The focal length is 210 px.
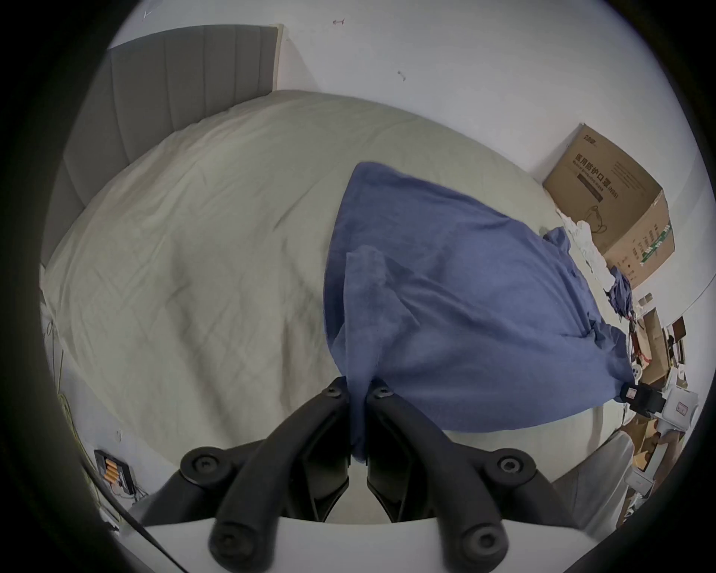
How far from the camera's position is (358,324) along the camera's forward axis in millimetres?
135

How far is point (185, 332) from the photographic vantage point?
0.132 meters

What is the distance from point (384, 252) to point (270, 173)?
204 mm

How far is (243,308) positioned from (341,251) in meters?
0.106

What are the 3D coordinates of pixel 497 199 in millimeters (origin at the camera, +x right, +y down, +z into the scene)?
(323, -206, 396)

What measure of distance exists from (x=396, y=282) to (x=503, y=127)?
44.38 inches

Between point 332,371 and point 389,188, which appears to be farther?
point 389,188

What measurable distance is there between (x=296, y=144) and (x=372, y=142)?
0.167 meters

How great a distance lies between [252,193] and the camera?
0.755 ft

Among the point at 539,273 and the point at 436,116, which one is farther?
the point at 436,116

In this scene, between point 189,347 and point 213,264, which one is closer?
point 189,347

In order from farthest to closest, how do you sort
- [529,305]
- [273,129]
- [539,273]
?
[273,129] → [539,273] → [529,305]

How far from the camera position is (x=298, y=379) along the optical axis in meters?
0.138

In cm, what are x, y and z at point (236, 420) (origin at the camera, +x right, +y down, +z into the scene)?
(-8.4, 9.2, 11.1)

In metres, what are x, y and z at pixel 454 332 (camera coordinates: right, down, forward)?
(0.089, 0.042, 0.181)

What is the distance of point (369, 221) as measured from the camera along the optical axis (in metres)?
0.241

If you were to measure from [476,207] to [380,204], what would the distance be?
18.5cm

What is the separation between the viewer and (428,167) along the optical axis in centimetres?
37.6

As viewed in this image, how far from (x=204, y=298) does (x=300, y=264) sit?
0.093 meters

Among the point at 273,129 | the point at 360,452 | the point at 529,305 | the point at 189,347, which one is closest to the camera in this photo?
the point at 360,452

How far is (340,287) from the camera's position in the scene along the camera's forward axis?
0.605ft

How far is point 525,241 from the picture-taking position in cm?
30.4

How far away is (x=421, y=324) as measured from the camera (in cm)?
17.8
